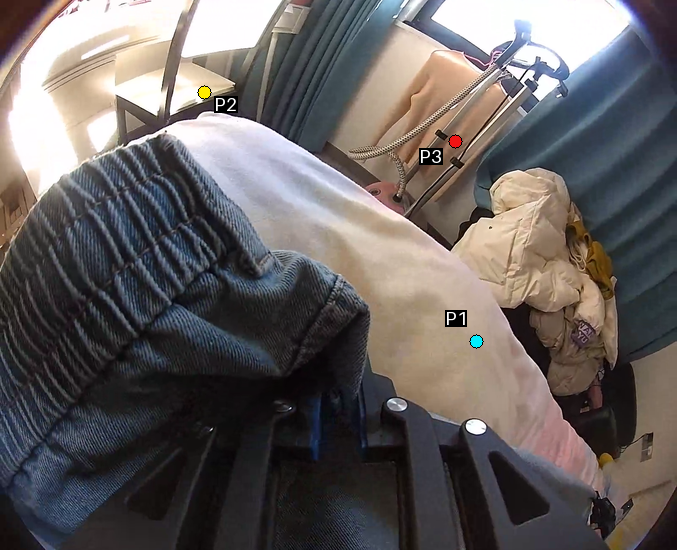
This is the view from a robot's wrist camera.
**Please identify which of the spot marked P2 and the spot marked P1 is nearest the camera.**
spot marked P1

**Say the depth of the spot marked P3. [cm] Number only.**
78.7

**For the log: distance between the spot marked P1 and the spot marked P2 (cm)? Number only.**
94.9

